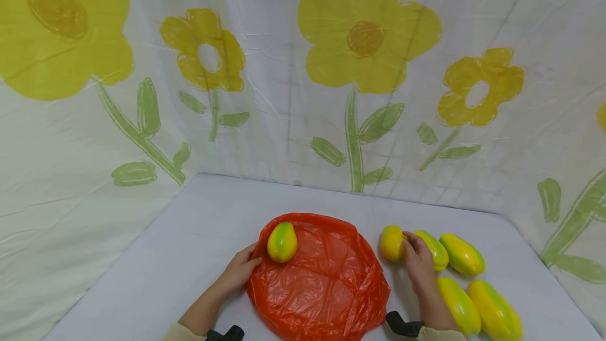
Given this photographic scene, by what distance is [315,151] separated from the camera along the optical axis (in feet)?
2.107

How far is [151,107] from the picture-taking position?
19.44 inches

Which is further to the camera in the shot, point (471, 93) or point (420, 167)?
point (420, 167)

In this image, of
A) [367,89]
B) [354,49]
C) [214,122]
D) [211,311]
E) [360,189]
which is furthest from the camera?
[360,189]

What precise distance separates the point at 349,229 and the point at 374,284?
155 mm

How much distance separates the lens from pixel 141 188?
2.021 ft

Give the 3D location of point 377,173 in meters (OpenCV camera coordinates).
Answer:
(0.207, 0.010, 0.658)

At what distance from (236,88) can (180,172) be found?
0.318 m

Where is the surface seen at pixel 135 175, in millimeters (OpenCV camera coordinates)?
(-356, 11, 468)

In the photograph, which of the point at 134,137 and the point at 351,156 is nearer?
the point at 134,137

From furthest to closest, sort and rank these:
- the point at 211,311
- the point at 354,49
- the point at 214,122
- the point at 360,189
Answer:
the point at 360,189, the point at 214,122, the point at 354,49, the point at 211,311

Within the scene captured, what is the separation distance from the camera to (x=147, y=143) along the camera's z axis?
19.88 inches

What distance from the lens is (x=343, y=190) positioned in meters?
0.724

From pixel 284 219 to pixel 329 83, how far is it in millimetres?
371

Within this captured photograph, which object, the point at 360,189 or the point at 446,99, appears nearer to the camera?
the point at 446,99

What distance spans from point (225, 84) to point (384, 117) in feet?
1.296

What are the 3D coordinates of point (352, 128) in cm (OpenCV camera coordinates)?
(12.1, -12.0, 58.1)

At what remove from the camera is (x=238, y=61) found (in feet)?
1.635

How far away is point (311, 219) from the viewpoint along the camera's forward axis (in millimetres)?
564

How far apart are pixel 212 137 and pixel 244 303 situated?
46.0 centimetres

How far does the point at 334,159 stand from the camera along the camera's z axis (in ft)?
2.118

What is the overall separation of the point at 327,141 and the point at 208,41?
36.7cm

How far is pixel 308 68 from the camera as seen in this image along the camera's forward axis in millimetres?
497
